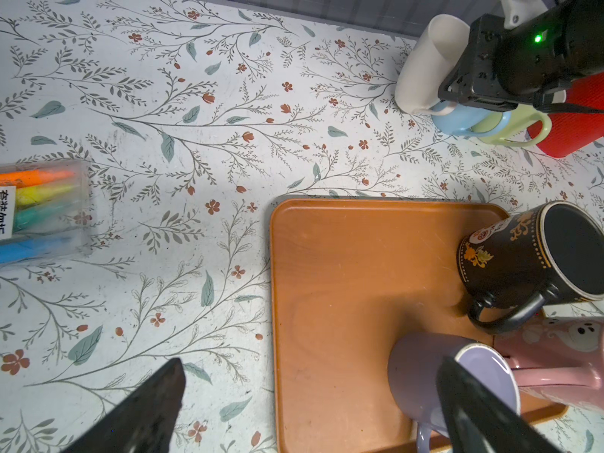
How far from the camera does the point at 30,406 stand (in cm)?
21.9

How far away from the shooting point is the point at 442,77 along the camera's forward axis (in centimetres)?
33.8

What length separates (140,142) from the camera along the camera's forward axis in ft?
1.02

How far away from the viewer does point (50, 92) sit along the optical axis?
30.7cm

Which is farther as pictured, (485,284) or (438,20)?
(438,20)

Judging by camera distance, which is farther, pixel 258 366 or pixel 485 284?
pixel 485 284

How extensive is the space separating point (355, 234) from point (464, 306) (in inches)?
6.81

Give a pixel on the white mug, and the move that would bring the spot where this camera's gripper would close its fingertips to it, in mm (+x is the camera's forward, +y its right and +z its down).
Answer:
[430, 62], offset (237, 168, -254)

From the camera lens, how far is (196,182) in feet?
1.02

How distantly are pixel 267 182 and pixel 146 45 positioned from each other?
0.813ft

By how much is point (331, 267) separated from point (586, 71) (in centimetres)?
27.1

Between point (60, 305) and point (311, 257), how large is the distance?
0.813ft

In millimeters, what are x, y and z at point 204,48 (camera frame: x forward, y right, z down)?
(377, -142, -243)

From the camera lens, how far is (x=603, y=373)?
22.0 cm

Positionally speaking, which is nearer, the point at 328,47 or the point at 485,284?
the point at 485,284

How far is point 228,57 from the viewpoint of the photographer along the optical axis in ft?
1.25

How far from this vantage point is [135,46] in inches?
13.89

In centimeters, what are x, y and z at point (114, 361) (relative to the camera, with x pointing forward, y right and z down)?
(24.0, -17.3, 11.6)
